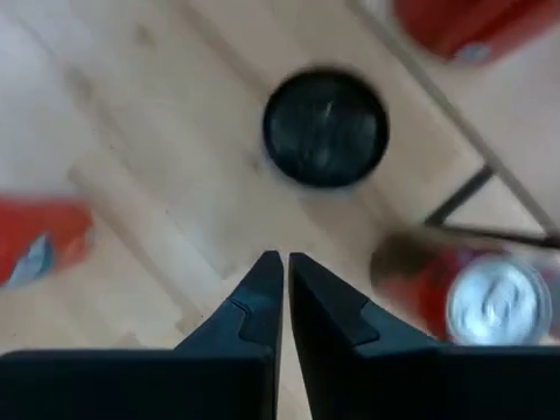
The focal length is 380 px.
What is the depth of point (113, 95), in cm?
31.5
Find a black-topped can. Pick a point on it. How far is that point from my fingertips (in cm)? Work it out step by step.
Where the fingertips would meet: pixel (293, 271), depth ≈ 10.9 cm
Black-topped can: pixel (326, 128), depth ≈ 16.1 cm
Forward = object depth - fingertip depth = 16.1 - 10.9 = 5.2 cm
Right of the fingertips ≈ 1.9 cm
Down from the fingertips ≈ -5.1 cm
Total distance = √(forward² + right² + down²) = √(5.2² + 1.9² + (-5.1)²) = 7.5 cm
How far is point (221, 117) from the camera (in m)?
0.31
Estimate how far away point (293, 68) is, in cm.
31.3
